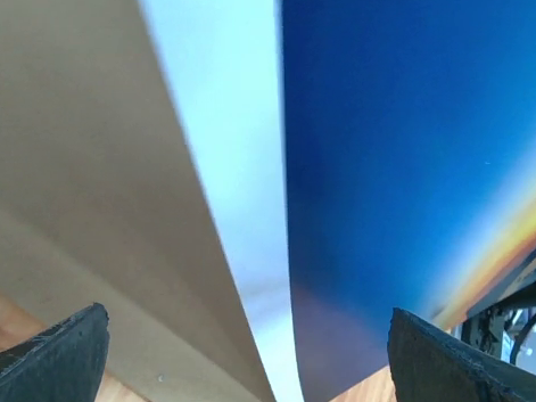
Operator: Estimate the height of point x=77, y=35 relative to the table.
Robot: 22 mm
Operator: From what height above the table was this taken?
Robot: 267 mm
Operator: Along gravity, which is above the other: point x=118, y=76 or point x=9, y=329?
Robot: point x=118, y=76
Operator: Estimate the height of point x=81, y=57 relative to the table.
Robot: 20 mm
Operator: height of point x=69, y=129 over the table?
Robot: 15 mm
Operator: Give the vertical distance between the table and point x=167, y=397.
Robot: 0 mm
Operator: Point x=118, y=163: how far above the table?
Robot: 16 mm
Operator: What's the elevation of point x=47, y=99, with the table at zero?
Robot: 16 mm
